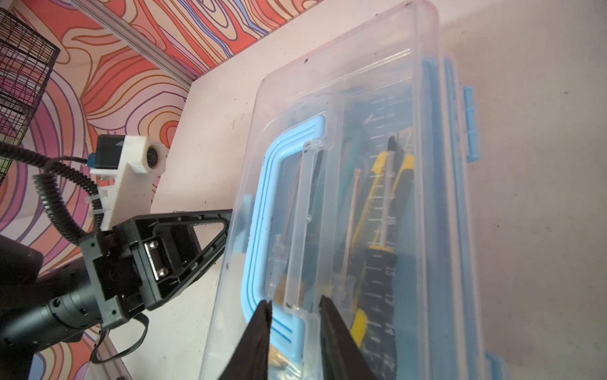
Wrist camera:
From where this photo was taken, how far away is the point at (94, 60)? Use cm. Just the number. 56.0
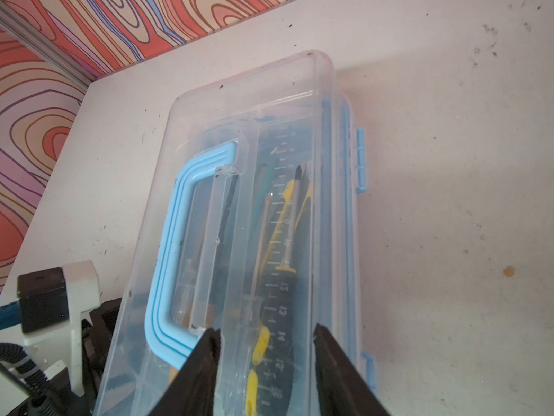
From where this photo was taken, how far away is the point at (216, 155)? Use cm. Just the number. 16.4
